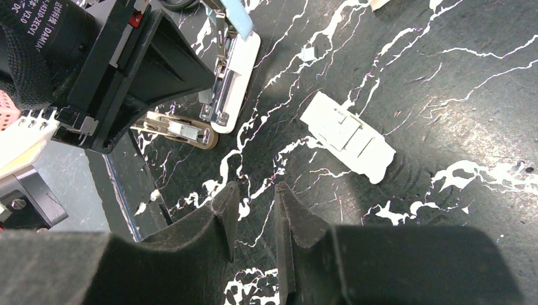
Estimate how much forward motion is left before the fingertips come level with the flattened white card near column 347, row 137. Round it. 6 cm
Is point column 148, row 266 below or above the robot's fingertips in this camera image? below
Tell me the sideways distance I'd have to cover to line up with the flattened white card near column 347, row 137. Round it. right: 7 cm
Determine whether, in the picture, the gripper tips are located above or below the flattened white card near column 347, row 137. below
